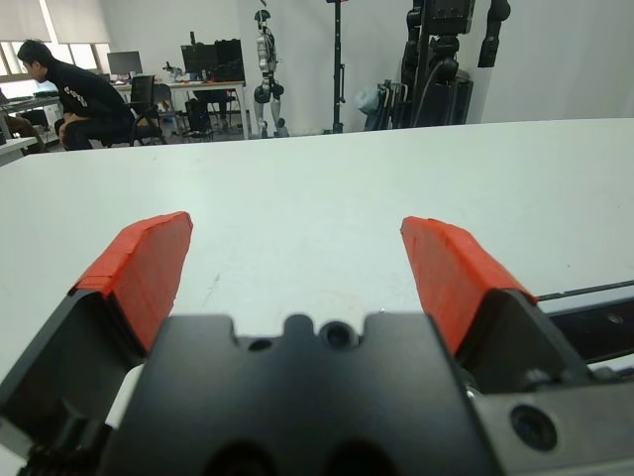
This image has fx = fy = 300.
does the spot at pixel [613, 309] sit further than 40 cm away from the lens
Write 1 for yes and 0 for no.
0
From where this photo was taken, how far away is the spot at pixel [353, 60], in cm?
That's 268.5 cm.
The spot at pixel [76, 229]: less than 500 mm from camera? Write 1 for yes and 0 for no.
1
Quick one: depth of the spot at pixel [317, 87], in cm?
Approximately 277.9 cm.
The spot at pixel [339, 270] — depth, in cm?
The camera is 23.4 cm from the spot at pixel [339, 270].
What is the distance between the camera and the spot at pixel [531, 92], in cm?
About 191.2 cm.
